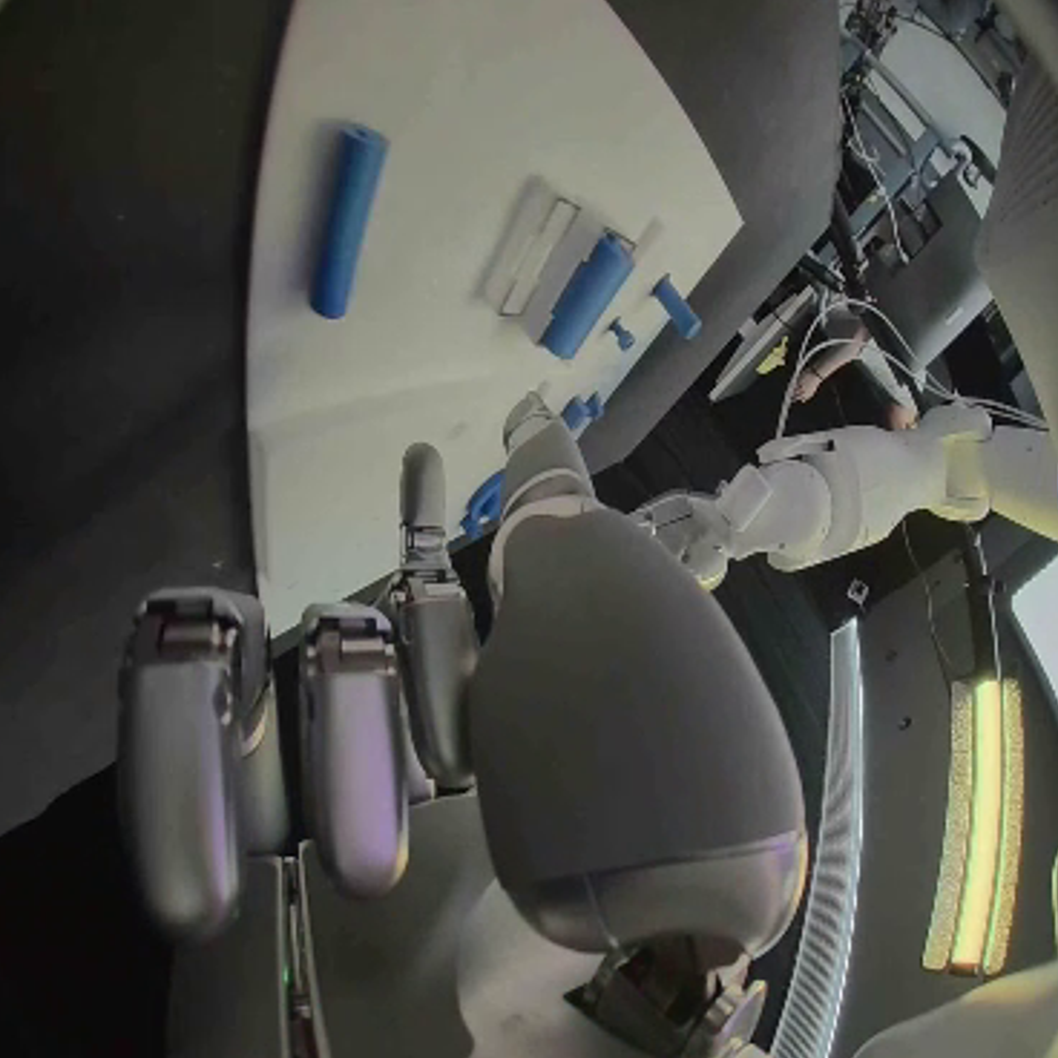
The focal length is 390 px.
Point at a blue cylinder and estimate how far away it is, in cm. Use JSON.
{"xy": [608, 265], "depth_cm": 16.5}
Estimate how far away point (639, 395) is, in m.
0.52
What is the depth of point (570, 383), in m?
0.31
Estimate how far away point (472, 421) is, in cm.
26.6
